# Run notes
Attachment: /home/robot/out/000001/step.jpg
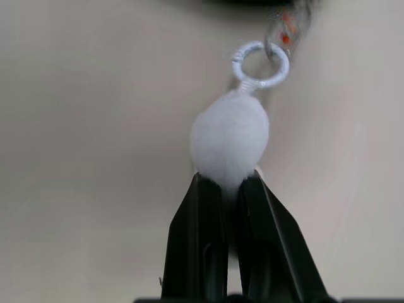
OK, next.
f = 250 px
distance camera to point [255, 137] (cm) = 8
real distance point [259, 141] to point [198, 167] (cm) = 2
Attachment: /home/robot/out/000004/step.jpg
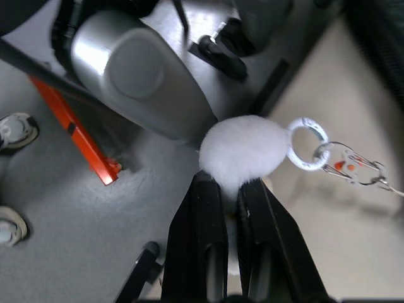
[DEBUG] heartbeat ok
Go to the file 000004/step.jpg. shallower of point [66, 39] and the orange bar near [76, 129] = point [66, 39]
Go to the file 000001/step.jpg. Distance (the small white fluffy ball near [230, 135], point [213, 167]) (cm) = 1
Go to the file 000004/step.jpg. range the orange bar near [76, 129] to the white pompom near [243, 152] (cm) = 82
